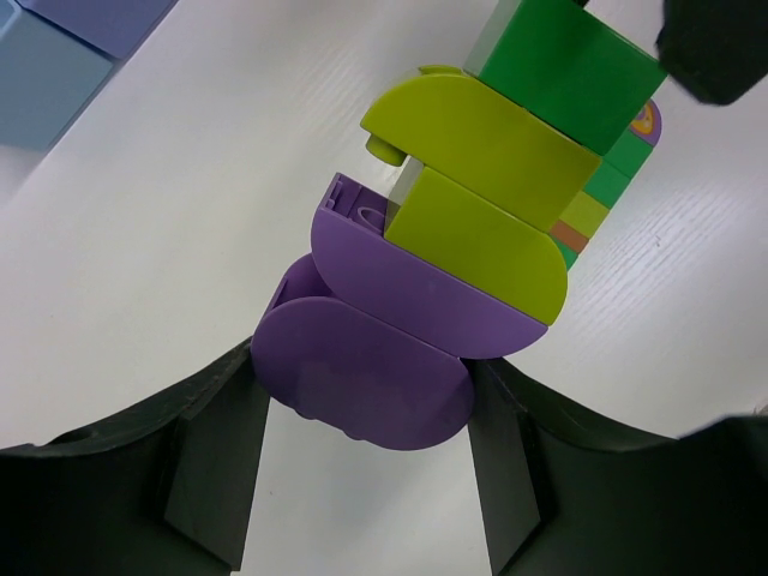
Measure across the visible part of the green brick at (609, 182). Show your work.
Real span ≈ 1.8 cm
Opposite edges: (597, 199), (617, 171)
Span in the image = √((617 - 597)² + (199 - 171)²) = 34 px
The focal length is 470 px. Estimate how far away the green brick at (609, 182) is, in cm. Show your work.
Distance from the camera = focal length × real span / span in the image = 470 × 1.8 / 34 = 24.9 cm
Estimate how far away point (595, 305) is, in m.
0.28
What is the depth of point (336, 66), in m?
0.27
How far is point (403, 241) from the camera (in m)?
0.11
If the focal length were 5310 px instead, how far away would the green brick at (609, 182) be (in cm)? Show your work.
Distance from the camera = focal length × real span / span in the image = 5310 × 1.8 / 34 = 281.1 cm
